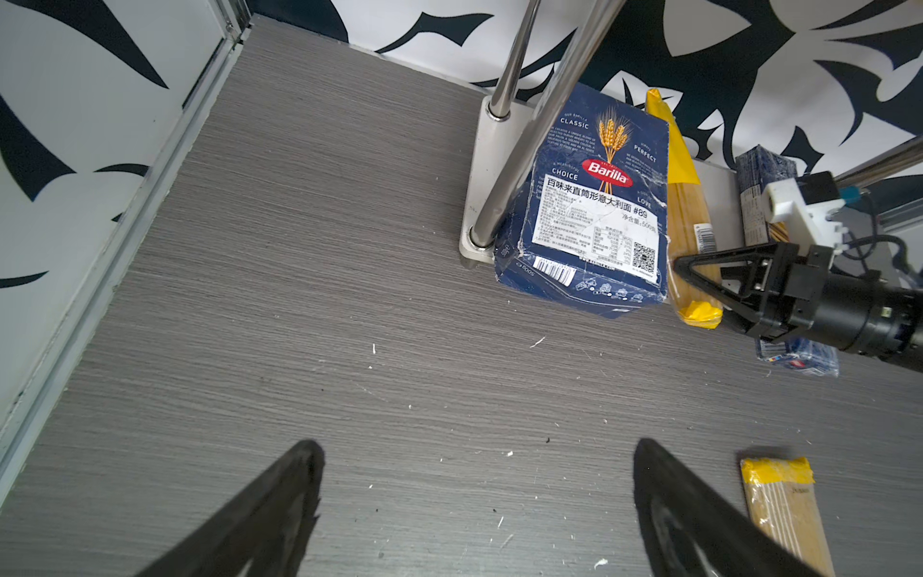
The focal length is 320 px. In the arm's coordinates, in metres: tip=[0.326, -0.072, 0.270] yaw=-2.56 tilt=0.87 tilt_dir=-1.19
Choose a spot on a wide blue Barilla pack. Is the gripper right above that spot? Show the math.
Wide blue Barilla pack: pixel (581, 237)
Where the gripper would land: (411, 428)
Offset right in the picture ≈ 0.126 m
Offset up in the picture ≈ 0.144 m
Picture right, in the arm's axes = (cos(yaw), sin(yaw)) = (cos(-2.56), sin(-2.56)) = (-0.836, -0.549)
Picture up, in the arm's axes = (-sin(yaw), cos(yaw)) = (0.549, -0.836)
Move = offset right · picture right + offset up · picture up = 0.126 · (-0.836, -0.549) + 0.144 · (0.549, -0.836) = (-0.026, -0.190) m
Target = tip + move = (0.326, -0.072) + (-0.026, -0.190) = (0.300, -0.262) m
Length of the move = √((-0.026)² + (-0.190)²) = 0.192 m
Lined up (within 0.02 m)? 0.192 ≥ 0.02, so no
